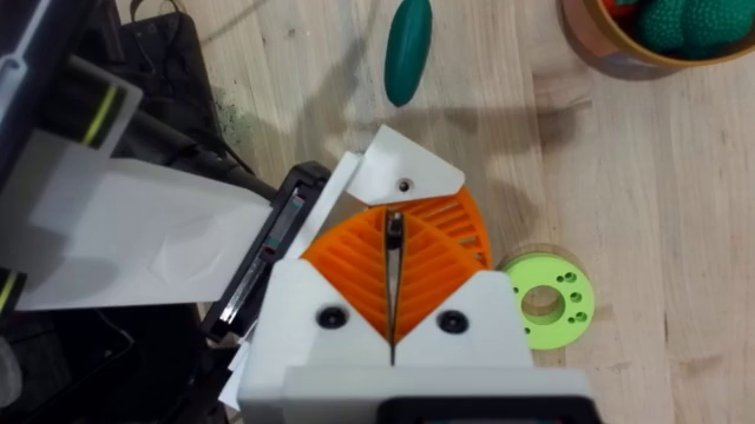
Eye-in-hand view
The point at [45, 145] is 11.1 inches above the table.
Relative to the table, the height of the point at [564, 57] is 0.0 inches.
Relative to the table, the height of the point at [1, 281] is 11.6 inches.
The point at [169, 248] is 9.4 inches above the table.
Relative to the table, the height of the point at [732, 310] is 0.0 inches.
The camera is 15.7 inches above the table.
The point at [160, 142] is 7.3 inches above the table.
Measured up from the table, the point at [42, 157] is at 11.1 inches.
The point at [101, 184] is 10.4 inches above the table.
